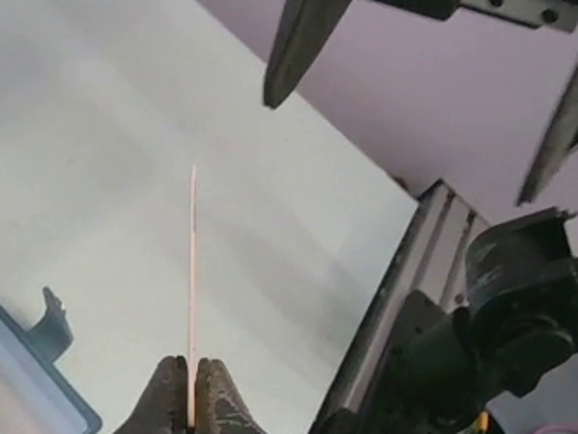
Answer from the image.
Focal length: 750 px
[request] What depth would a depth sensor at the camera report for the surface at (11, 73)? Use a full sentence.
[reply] The depth of the surface at (11, 73) is 49.1 centimeters.
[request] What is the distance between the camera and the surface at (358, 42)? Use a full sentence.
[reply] The surface at (358, 42) lies at roughly 77.8 centimeters from the camera.
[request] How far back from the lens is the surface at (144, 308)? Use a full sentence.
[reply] Looking through the camera, the surface at (144, 308) is about 42.9 centimeters away.
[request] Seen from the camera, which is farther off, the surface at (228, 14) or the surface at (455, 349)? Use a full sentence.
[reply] Measured from the camera, the farther of the surface at (228, 14) and the surface at (455, 349) is the surface at (228, 14).
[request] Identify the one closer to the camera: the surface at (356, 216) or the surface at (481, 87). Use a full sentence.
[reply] Depth-wise, of the surface at (356, 216) and the surface at (481, 87), the nearer is the surface at (356, 216).
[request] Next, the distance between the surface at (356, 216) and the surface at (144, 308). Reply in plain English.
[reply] Straight-line distance, the surface at (356, 216) to the surface at (144, 308): 27.1 centimeters.
